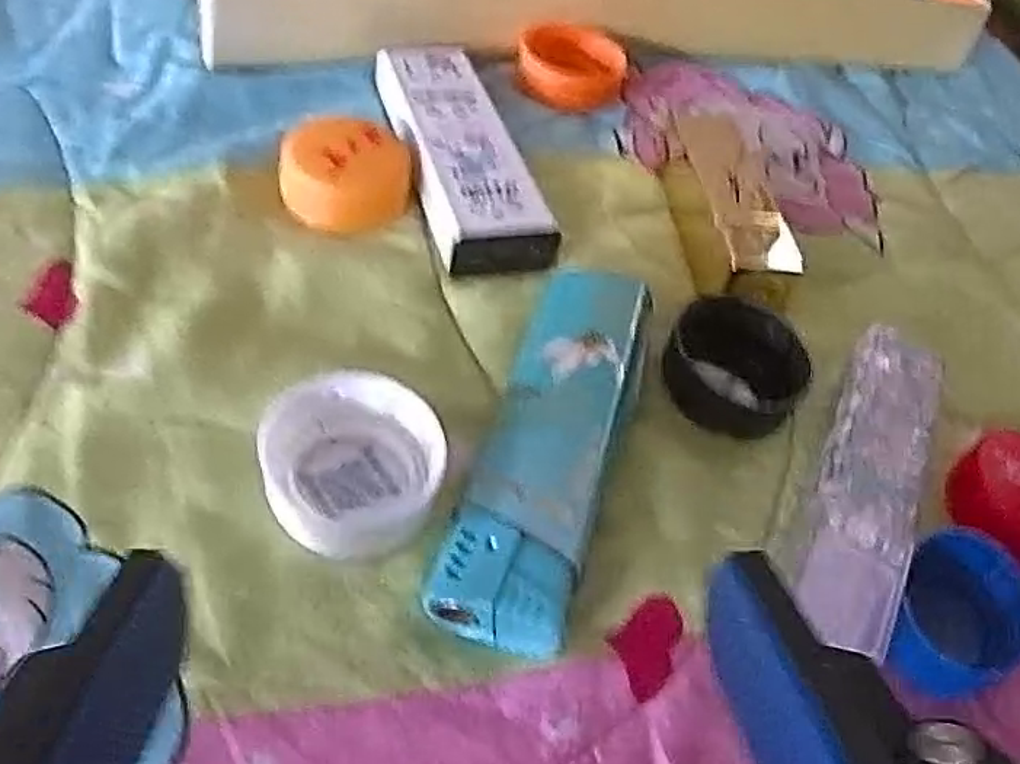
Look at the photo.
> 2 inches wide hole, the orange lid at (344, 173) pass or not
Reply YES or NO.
YES
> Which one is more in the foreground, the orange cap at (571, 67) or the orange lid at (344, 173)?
the orange lid
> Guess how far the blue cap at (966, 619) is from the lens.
5.6 inches
